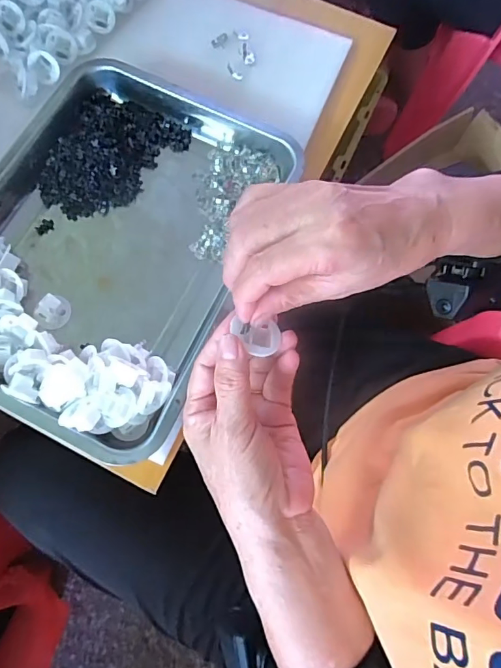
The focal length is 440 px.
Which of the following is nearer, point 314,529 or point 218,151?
point 314,529

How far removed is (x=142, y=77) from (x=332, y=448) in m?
0.440

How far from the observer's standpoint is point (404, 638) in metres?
0.231

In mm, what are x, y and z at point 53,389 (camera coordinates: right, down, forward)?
(-168, 46, 365)

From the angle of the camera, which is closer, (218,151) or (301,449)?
(301,449)

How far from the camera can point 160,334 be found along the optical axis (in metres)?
0.433

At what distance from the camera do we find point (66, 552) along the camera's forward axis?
39.4 cm

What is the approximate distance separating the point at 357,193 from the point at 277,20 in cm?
43.0

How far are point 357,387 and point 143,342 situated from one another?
0.229m

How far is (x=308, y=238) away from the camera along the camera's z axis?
0.793ft

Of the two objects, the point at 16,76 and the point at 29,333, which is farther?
the point at 16,76

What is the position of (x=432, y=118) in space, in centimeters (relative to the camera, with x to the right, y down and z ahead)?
(35.6, -43.1, 90.5)

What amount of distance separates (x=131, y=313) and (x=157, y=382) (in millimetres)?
90

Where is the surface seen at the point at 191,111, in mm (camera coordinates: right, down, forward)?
(-67, -249, 483)

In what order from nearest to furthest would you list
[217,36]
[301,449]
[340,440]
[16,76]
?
[301,449] → [340,440] → [16,76] → [217,36]

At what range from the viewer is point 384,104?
3.596 ft

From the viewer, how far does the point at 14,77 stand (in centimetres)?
48.3

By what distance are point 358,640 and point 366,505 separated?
0.107m

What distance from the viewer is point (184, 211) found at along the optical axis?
1.538ft

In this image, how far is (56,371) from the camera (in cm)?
37.0

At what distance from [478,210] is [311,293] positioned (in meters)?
0.122

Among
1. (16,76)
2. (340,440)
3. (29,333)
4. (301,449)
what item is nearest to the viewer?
(301,449)

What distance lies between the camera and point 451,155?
2.627 ft
